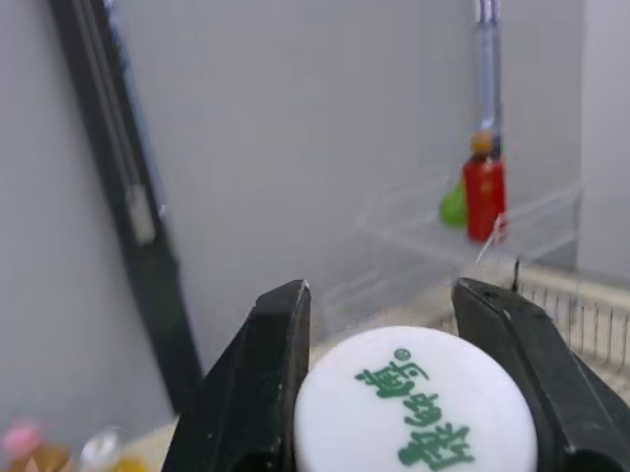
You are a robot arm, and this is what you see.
1. How far does the camera sit from the point at (620, 409)? Use cm.
6.0
2. So how far is the point at (135, 146) from the point at (620, 409)? Use cm.
70.2
3. The point at (139, 353) — depth? Use cm.
78.6
4. Give me the direct distance from the point at (103, 230) to the point at (139, 353). Use cm.
20.4
